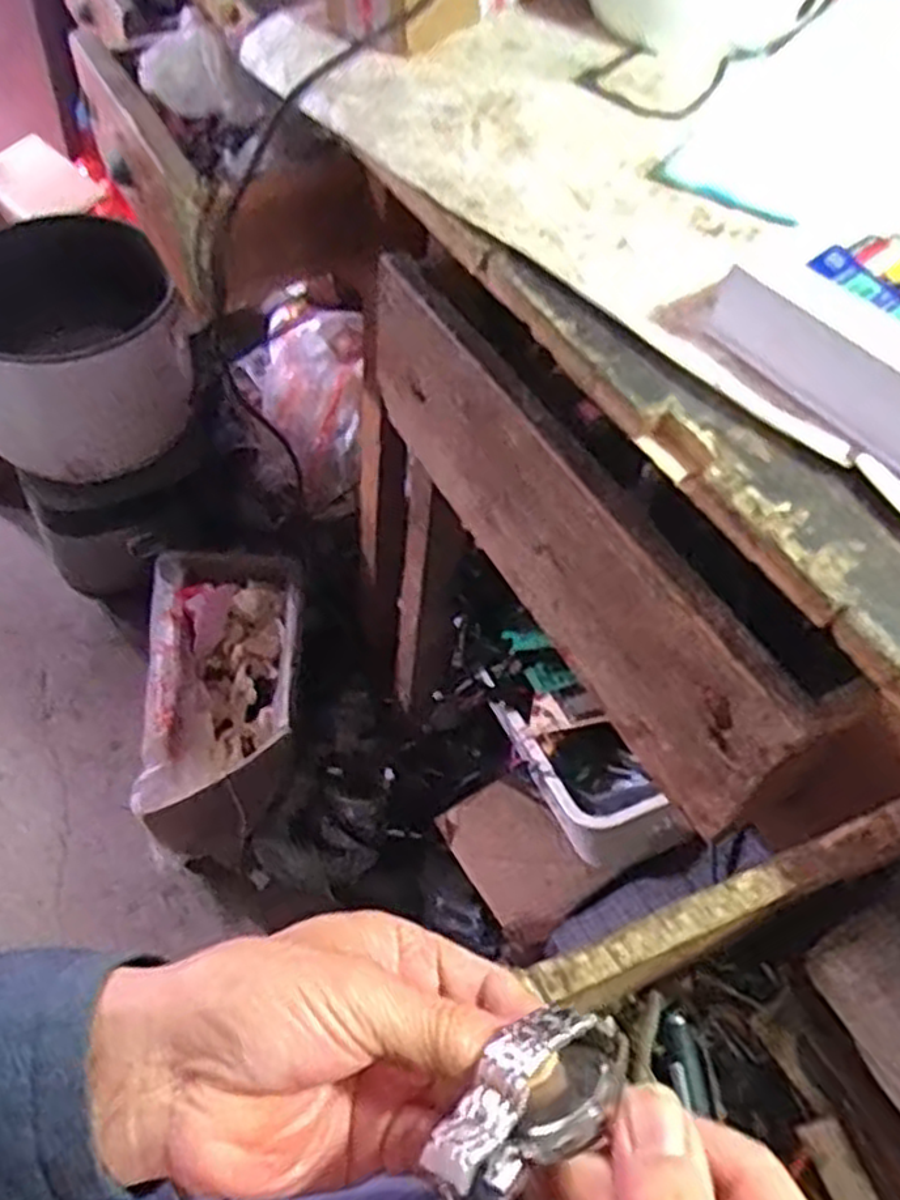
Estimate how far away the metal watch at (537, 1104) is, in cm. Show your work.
Opposite edges: (592, 1013), (475, 1199)
Actual size ≈ 6.2 cm
Apparent size = √((592 − 475)² + (1199 − 1013)²) = 220 px
Focal length ≈ 900 px
Distance = focal length × actual size / apparent size = 900 × 6.2 / 220 = 25.4 cm
